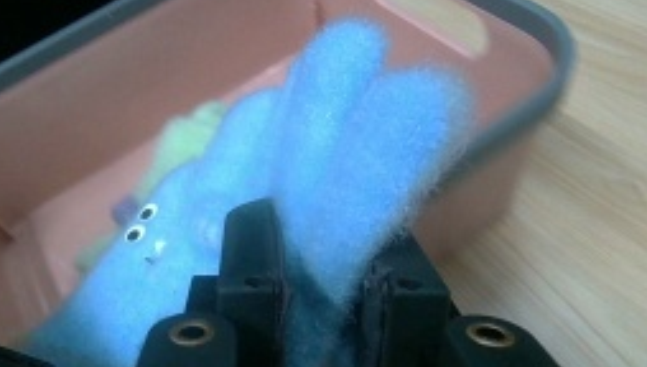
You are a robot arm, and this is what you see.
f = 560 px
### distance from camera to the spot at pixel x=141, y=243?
11.1 centimeters, roughly.

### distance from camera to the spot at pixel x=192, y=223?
10.8 centimeters, roughly.

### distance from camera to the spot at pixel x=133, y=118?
32.5 centimeters, roughly.

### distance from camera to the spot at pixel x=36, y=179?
30.6 centimeters, roughly.

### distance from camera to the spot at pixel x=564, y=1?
37.6 centimeters, roughly.

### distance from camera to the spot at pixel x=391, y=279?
7.5 centimeters, roughly.

